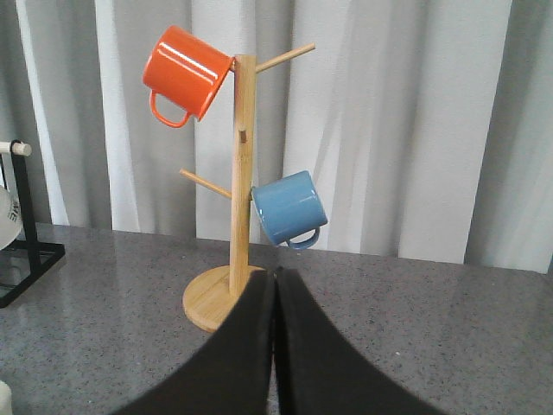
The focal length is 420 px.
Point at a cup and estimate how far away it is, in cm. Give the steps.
Location: (185, 69)
Edges: (147, 61), (213, 99)
Span in the image = √((213 − 147)² + (99 − 61)²) = 76 px
Actual span ≈ 7.2 cm
Depth = focal length × actual span ÷ span in the image = 420 × 7.2 ÷ 76 = 39.8 cm
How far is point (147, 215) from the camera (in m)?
0.686
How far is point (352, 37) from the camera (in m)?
0.537
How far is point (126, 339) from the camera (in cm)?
45.8
